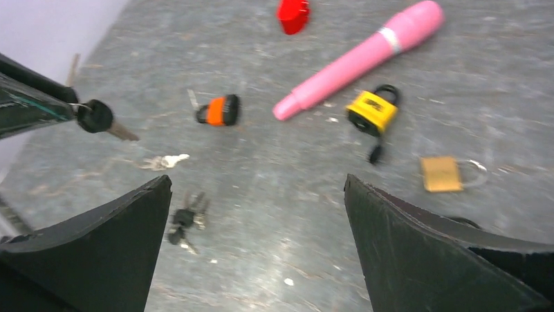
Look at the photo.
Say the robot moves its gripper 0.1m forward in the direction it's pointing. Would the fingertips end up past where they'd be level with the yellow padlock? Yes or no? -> No.
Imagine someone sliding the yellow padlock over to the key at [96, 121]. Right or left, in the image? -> Left.
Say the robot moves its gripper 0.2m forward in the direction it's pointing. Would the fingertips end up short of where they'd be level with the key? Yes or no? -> No.
